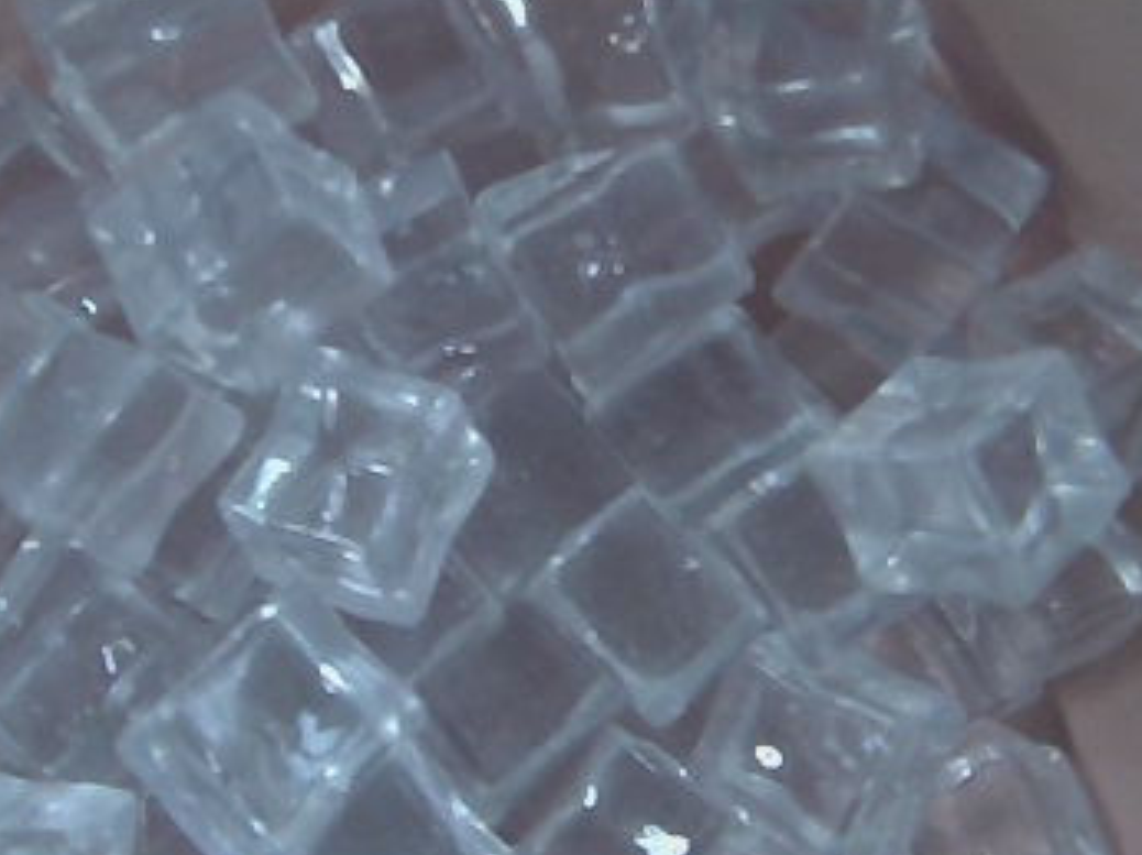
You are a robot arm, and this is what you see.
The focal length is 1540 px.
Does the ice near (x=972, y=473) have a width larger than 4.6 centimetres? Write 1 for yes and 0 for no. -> 0
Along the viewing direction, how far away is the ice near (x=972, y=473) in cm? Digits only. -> 16.4
